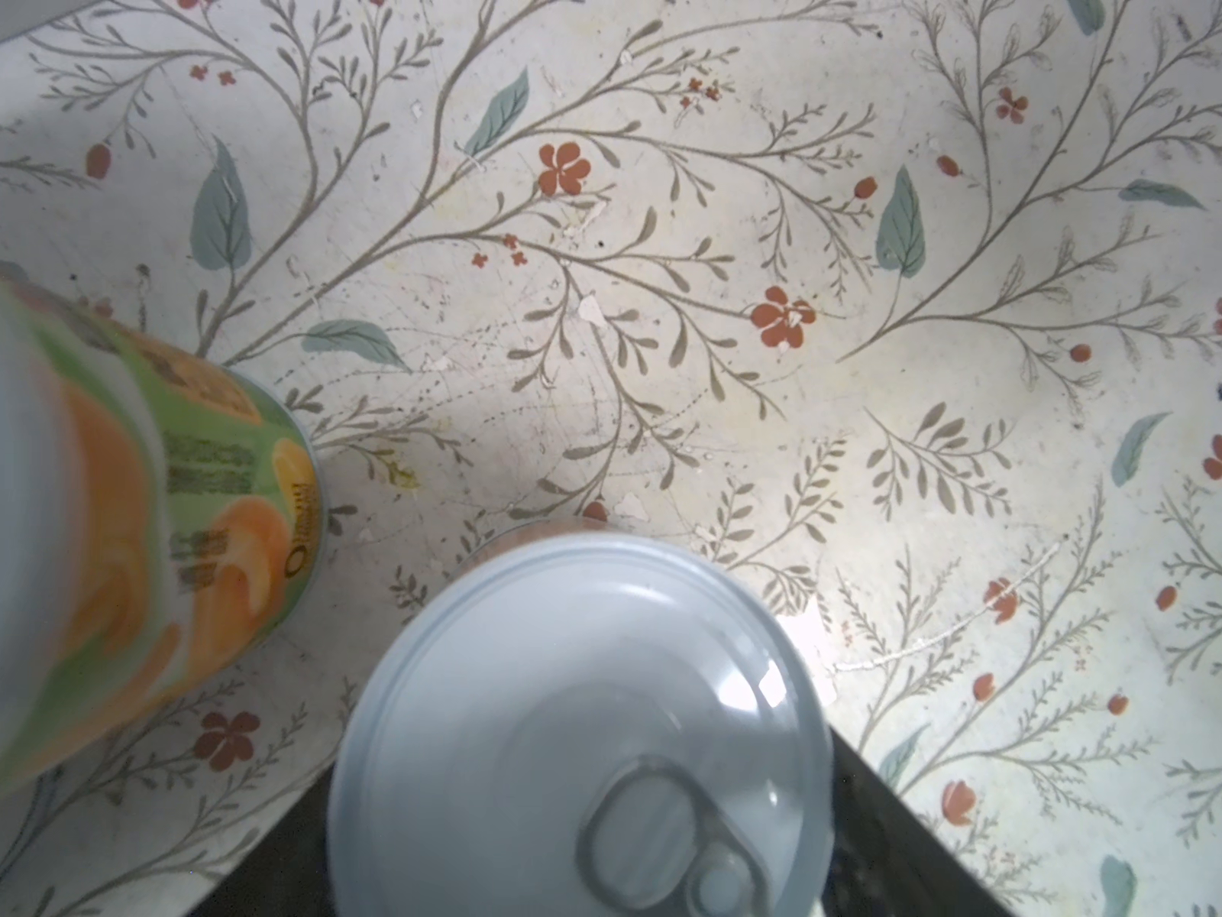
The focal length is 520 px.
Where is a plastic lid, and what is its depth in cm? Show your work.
Pixel: (583, 762)
Endpoints: (350, 725), (824, 725)
Span in pixels = 824 - 350 = 474 px
Real span ≈ 7.1 cm
Depth = focal length * real span / span in pixels = 520 * 7.1 / 474 = 7.8 cm
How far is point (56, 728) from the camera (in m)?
0.060
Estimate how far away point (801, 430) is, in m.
0.152
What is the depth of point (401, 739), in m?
0.072
